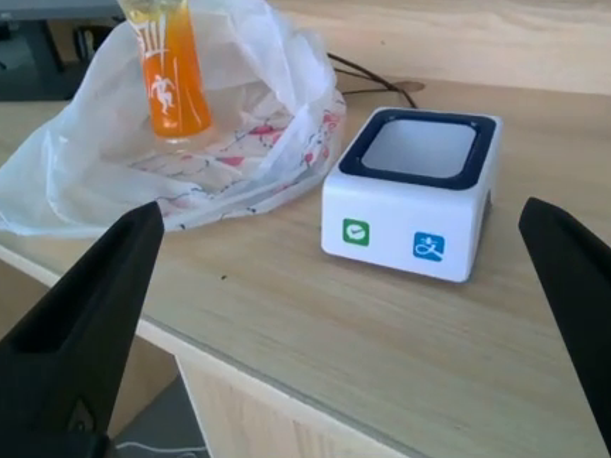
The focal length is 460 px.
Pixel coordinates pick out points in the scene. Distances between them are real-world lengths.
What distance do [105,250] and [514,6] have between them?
1.940 feet

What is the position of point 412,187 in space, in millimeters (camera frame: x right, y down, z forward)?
(62, -24, 272)

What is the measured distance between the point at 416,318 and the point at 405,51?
19.24 inches

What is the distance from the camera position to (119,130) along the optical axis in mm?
507

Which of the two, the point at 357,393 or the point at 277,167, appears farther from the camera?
the point at 277,167

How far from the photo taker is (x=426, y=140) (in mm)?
313

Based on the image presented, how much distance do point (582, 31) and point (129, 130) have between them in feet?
1.710

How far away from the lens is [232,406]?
0.882ft

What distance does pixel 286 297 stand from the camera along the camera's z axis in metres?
0.298

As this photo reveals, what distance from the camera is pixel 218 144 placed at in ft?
1.697

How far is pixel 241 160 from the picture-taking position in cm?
46.8

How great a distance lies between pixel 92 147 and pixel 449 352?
0.393 m

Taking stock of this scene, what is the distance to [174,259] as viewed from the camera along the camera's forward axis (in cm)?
34.2

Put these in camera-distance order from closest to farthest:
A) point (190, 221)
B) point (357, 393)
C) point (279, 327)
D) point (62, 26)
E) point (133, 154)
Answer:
point (357, 393) < point (279, 327) < point (190, 221) < point (133, 154) < point (62, 26)

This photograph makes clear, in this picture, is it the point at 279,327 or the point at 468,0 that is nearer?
the point at 279,327

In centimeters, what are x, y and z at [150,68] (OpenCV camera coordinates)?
(-15.7, -16.2, 47.1)

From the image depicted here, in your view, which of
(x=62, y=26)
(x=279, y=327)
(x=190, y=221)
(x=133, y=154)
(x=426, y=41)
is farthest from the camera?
(x=62, y=26)

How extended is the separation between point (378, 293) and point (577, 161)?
24.9 cm

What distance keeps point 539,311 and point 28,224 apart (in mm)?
369

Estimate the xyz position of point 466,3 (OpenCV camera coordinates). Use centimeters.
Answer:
(19.8, -27.9, 57.3)

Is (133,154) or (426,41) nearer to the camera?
(133,154)

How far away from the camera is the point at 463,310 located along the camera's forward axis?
0.271 metres

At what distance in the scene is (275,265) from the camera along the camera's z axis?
12.82 inches
